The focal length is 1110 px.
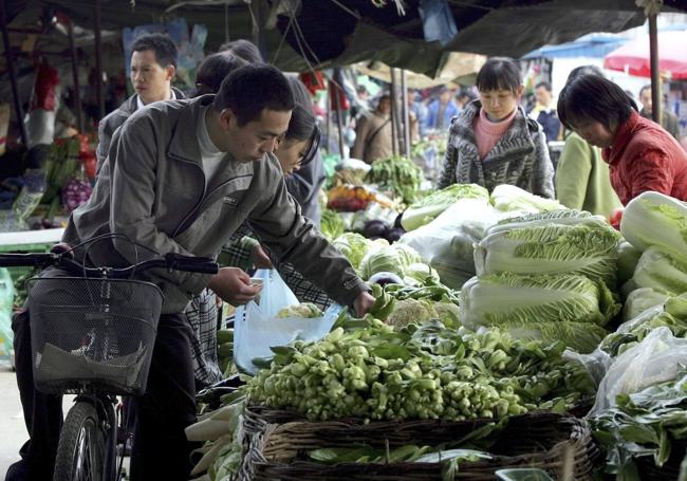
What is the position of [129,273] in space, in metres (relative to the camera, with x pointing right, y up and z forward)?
(-0.74, -0.11, 3.83)

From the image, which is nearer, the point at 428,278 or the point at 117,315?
the point at 117,315

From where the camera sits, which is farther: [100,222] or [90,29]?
[90,29]

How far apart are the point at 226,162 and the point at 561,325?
4.61 feet

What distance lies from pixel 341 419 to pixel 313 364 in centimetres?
23

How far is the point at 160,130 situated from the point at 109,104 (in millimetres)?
12436

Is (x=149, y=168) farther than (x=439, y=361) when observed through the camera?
Yes

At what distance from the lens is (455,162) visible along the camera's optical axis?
8.35 metres

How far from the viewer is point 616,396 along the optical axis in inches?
122

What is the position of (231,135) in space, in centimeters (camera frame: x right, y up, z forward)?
(-41, 38, 405)

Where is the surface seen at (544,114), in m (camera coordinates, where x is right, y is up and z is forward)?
(3.22, 2.01, 17.69)

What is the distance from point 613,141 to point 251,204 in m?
1.95

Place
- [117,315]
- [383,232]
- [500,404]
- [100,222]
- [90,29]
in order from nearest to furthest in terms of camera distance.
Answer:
1. [500,404]
2. [117,315]
3. [100,222]
4. [383,232]
5. [90,29]

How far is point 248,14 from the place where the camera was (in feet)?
39.6

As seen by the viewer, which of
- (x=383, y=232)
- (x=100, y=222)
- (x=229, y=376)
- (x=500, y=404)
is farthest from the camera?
(x=383, y=232)

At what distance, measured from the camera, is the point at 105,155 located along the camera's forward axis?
527 centimetres

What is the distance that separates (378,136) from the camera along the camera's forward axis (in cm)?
1677

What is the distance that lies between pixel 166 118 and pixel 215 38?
8985 millimetres

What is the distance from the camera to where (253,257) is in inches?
223

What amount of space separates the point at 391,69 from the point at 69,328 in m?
11.3

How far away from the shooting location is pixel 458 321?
15.7 feet

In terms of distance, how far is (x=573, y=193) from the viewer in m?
7.55

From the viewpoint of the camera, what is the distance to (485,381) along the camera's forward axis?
3166 millimetres
